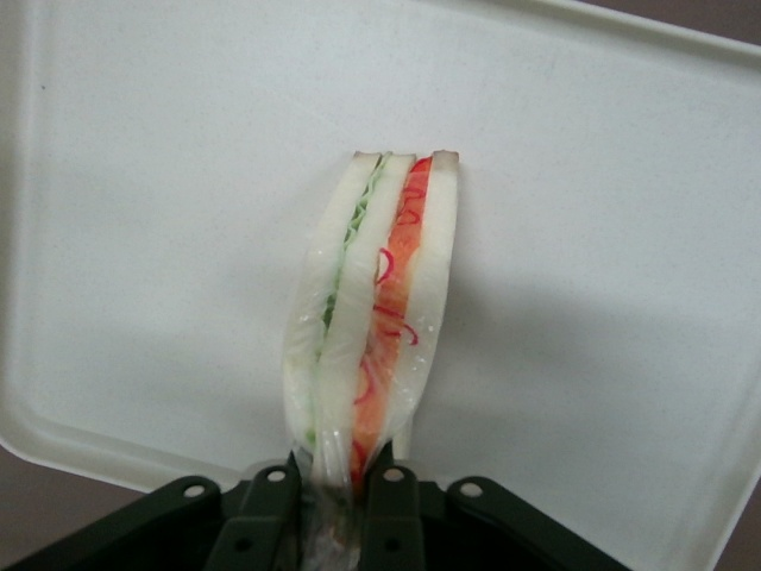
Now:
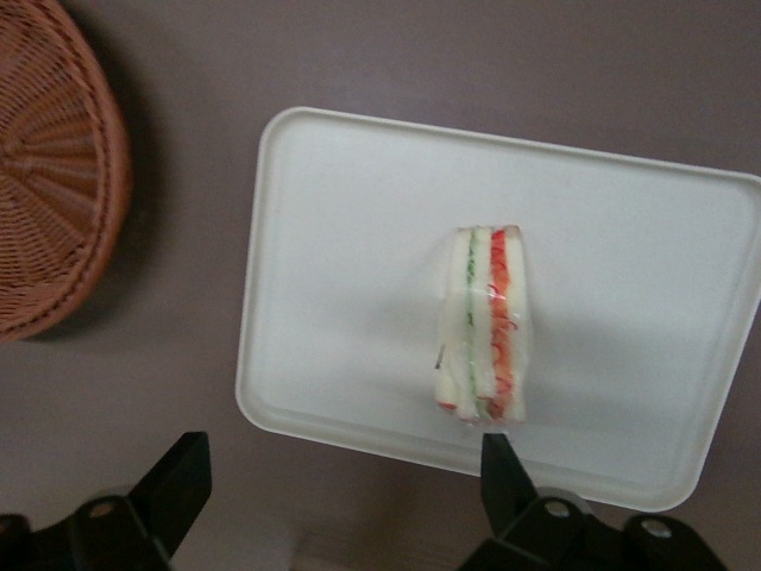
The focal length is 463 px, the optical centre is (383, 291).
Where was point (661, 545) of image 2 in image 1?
on the gripper
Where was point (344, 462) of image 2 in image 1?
hidden
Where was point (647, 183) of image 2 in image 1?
[686, 87]
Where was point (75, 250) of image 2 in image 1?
out of view
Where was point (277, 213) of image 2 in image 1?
[45, 89]
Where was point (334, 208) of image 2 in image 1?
[145, 89]
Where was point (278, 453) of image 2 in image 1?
[56, 494]
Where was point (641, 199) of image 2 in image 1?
[672, 114]
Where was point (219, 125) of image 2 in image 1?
out of view
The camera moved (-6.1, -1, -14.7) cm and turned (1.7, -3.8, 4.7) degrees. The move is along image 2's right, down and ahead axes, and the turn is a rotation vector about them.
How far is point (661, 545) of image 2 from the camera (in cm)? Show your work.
Match in image 1: it moves with the camera, so can't triangulate
Depth ~ 9.0 cm
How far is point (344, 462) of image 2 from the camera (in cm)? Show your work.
Match in image 1: hidden, so can't triangulate
Depth ~ 40.2 cm
